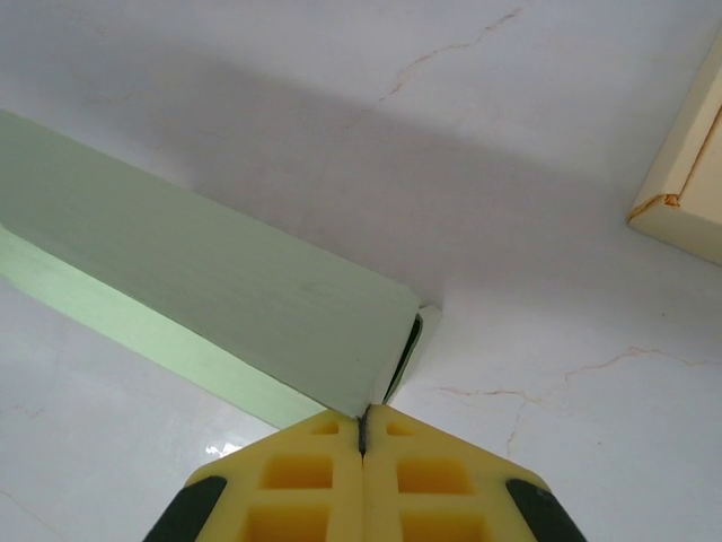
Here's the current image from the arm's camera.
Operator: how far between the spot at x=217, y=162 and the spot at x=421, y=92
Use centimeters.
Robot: Approximately 12 cm.
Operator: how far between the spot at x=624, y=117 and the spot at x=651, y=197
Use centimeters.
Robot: Approximately 5 cm.
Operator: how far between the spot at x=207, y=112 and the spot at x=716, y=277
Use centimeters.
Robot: Approximately 26 cm.
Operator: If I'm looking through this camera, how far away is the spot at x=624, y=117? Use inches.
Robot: 8 in or so.
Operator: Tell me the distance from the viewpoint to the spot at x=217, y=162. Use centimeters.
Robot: 25 cm.
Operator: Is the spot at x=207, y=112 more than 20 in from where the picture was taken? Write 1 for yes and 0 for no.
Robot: 0
